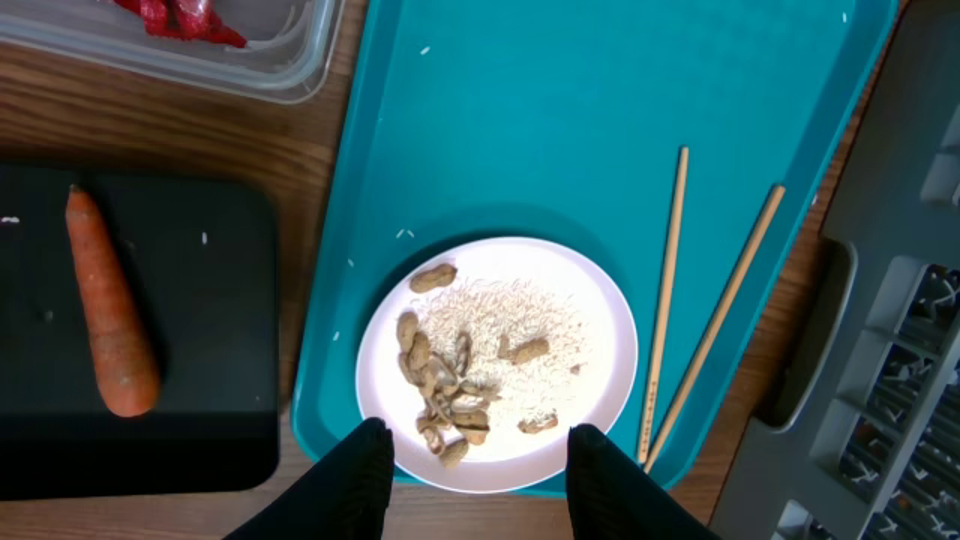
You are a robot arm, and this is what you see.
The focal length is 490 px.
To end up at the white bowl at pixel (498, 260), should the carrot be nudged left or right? right
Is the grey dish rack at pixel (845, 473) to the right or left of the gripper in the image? right
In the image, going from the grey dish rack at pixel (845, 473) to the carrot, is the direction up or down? up
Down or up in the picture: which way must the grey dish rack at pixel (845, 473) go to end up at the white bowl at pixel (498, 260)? up
